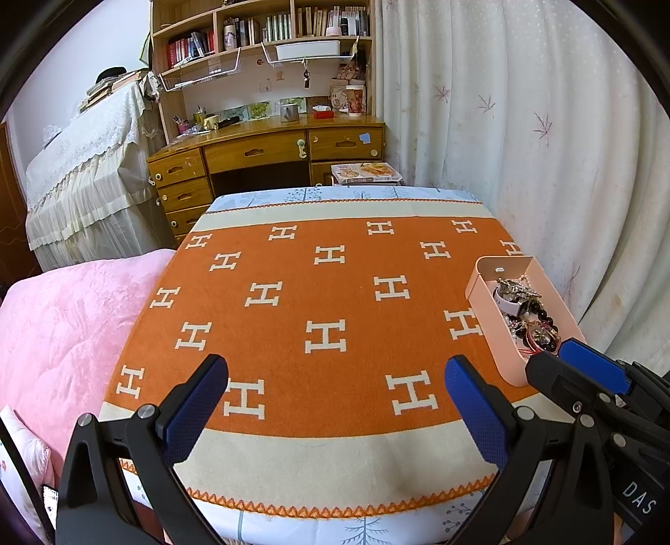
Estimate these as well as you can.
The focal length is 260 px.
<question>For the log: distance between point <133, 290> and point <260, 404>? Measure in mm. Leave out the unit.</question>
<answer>566</answer>
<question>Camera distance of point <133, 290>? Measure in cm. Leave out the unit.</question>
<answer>54.1</answer>
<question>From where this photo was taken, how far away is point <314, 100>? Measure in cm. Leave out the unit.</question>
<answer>127.6</answer>
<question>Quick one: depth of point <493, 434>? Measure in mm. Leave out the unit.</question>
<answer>62</answer>
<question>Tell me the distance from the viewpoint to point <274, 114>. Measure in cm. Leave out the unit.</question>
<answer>132.1</answer>
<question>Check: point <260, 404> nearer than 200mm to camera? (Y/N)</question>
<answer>N</answer>
